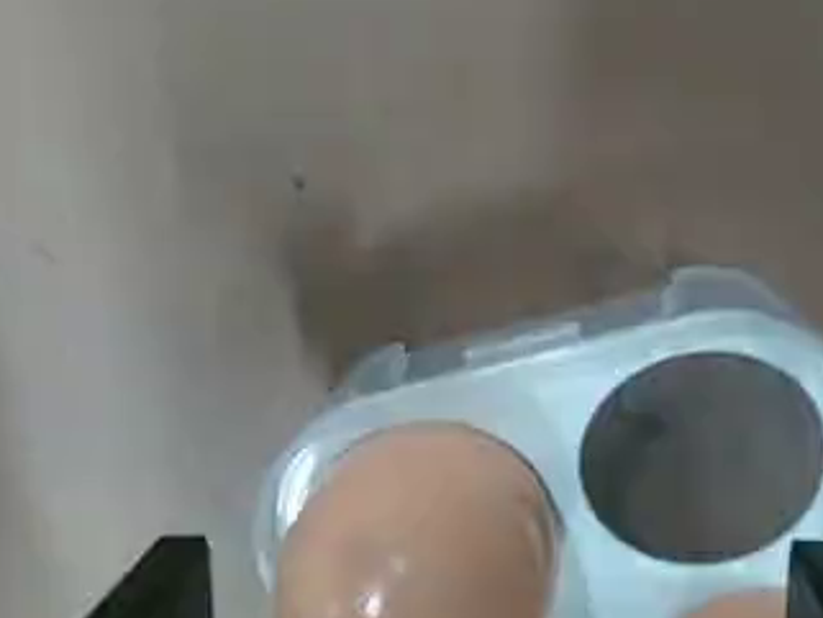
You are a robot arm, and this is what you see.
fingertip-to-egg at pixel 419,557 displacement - 0.4 inches left, 0.3 inches up, 0.6 inches back
